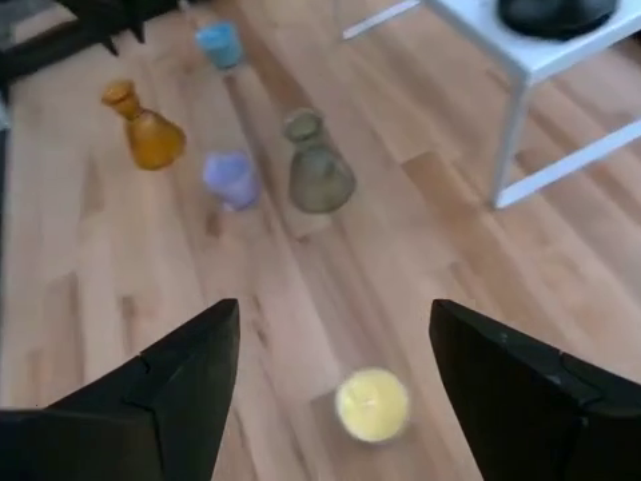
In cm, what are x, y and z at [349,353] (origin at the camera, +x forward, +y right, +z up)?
(35.3, 2.3, -9.2)

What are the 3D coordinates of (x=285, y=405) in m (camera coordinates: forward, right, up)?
(0.342, -0.028, -0.131)

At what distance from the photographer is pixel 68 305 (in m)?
0.433

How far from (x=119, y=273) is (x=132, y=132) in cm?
16.3

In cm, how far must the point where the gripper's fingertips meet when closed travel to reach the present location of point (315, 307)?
27.2

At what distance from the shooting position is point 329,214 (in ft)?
1.395

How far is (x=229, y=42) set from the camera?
0.549 metres

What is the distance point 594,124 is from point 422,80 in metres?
0.176

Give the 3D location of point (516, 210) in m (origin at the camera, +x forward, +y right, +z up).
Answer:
(0.386, 0.172, 0.026)

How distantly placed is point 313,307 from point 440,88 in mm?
281

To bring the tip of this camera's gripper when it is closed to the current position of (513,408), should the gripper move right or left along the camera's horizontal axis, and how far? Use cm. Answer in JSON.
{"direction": "right", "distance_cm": 2.6}

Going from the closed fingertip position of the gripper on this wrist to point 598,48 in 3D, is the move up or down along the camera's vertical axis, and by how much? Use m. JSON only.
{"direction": "up", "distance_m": 0.136}

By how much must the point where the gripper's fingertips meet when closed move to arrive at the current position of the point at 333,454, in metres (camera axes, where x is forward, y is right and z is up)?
(0.209, 0.003, -0.140)

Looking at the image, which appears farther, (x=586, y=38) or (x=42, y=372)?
(x=42, y=372)

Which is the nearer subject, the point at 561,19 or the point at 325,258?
the point at 561,19

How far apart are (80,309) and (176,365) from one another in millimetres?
425

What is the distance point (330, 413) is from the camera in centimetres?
33.3

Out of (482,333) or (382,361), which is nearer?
(482,333)

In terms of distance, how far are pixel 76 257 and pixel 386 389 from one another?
1.196ft

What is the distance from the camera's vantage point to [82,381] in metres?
0.387

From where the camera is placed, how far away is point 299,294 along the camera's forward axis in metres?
0.389

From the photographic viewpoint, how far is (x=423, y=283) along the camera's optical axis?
0.370 metres

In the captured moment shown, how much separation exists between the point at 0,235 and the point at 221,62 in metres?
0.350

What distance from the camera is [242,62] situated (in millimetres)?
573

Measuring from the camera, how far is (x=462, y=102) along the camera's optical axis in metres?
0.460

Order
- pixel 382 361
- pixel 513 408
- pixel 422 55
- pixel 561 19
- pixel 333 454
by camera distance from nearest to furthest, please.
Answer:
pixel 513 408
pixel 561 19
pixel 333 454
pixel 382 361
pixel 422 55

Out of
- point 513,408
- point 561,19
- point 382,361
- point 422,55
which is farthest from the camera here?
point 422,55
